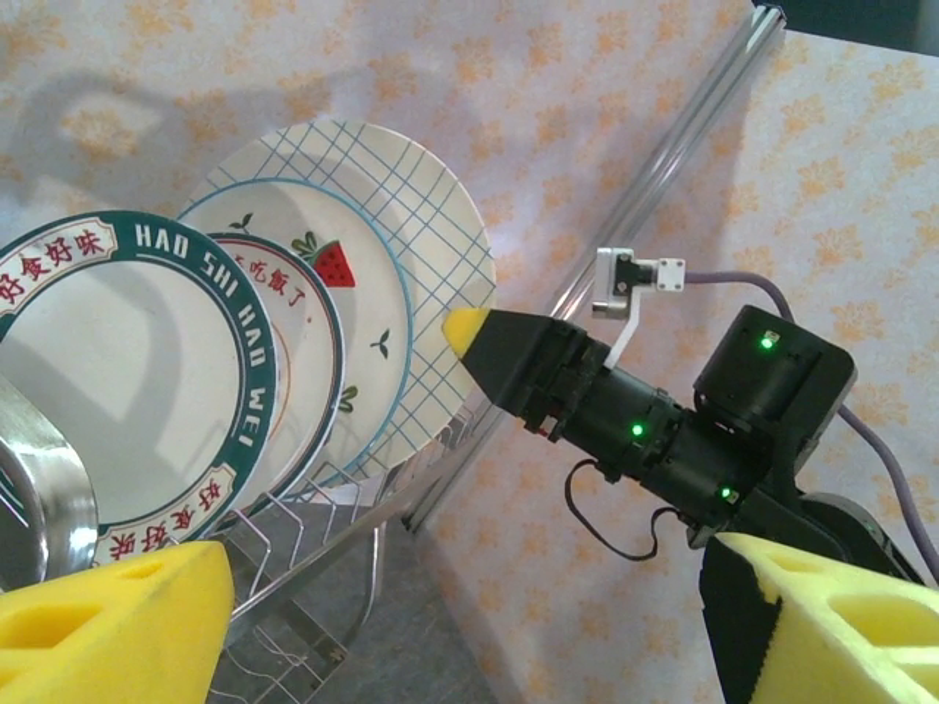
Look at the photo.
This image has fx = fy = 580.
1. Would a gripper nudging the lettered-rim plate at <132, 382> straight to the image's closest side edge push it right or left?
Left
2. To centre the lettered-rim plate at <132, 382>, which direction would be counterproductive to pan, right or left?
Right
3. To lose sight of the fruit-print plate at <317, 317> as quickly as possible by panning, which way should the camera go, left or right?
Right
